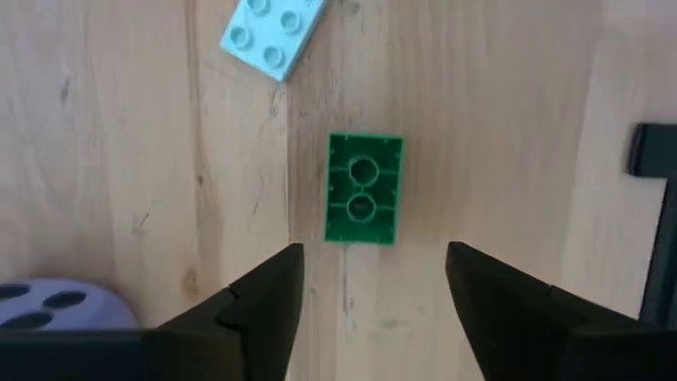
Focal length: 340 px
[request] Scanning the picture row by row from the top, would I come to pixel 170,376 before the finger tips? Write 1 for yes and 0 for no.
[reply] 0
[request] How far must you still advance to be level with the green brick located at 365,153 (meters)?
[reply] 0.045 m
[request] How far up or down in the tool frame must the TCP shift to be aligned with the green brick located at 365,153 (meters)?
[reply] up by 0.022 m
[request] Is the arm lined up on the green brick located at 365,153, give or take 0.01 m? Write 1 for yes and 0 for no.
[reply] 0
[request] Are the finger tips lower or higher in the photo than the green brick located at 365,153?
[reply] lower
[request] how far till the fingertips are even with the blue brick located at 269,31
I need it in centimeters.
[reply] 6.6 cm
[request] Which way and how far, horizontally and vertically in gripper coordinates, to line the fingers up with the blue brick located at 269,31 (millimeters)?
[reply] left by 41 mm and up by 71 mm
